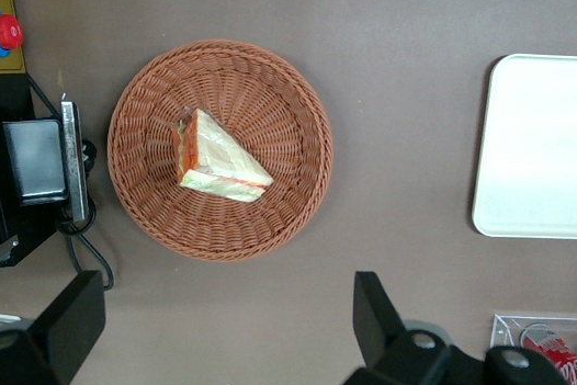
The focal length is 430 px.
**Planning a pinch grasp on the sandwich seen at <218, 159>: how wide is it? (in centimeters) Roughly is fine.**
Around 13 cm, I'd say.

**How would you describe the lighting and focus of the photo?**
The lighting is even and the picture is mostly sharp.

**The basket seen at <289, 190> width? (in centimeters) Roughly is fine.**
Roughly 29 cm.

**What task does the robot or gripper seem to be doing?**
Moving food between containers

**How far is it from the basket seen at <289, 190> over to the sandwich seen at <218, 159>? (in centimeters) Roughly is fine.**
That's roughly 14 cm.

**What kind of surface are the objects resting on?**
A plain grey tabletop

